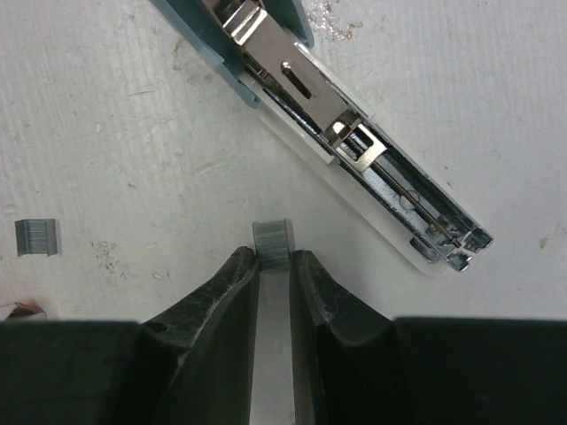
Which of pixel (149, 268) and pixel (440, 238) is the camera farther from? Pixel (149, 268)
Let me know whether pixel (555, 267) is farther from the camera than 9 inches. No
Less than 3 inches from the camera: is that where pixel (493, 297) is? No
What depth does the camera see pixel (368, 286) at? Use inches. 6.0 inches
depth of pixel (232, 276)
Use inches. 4.3 inches
